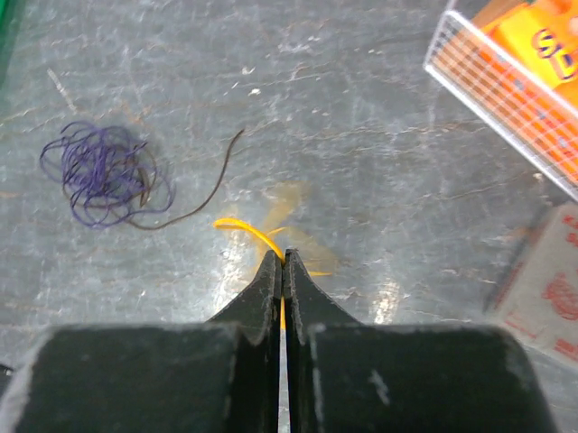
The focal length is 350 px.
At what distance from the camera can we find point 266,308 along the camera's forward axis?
85mm

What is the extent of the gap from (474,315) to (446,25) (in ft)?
0.763

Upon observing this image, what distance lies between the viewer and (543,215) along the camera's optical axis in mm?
292

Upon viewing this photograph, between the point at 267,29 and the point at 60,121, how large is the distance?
0.834ft

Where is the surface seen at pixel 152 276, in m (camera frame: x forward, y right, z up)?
(0.358, -0.138, -0.061)

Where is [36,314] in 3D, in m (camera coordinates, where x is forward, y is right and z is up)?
(0.382, -0.275, -0.107)

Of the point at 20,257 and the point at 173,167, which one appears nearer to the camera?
the point at 173,167

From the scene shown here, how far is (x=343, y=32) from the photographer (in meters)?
0.340

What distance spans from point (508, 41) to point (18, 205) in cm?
50.5

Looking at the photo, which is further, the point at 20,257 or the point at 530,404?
the point at 20,257

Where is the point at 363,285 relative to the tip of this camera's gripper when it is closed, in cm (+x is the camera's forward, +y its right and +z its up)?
(16.7, 7.0, -4.3)

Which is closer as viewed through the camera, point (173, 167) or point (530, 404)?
point (530, 404)

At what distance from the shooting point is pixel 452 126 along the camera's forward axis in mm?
313

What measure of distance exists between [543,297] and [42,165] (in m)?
0.503

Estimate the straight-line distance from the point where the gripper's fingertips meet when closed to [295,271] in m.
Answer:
0.034

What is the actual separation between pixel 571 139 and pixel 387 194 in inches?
5.36

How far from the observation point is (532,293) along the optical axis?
265 mm

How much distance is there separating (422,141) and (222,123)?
19.3 cm

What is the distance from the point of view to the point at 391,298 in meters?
0.311

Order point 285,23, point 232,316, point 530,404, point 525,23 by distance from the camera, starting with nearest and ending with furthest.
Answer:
point 530,404
point 232,316
point 525,23
point 285,23

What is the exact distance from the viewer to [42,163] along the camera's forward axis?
396mm

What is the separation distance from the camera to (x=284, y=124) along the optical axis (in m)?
0.344

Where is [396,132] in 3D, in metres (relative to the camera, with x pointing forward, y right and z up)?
(0.322, 0.100, 0.078)

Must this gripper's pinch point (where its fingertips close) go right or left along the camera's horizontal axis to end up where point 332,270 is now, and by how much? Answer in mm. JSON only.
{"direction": "right", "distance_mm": 44}

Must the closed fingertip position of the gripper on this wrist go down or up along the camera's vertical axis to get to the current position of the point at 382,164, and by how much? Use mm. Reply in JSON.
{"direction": "up", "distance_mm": 66}

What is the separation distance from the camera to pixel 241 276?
340 millimetres

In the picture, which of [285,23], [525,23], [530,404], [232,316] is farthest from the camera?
[285,23]
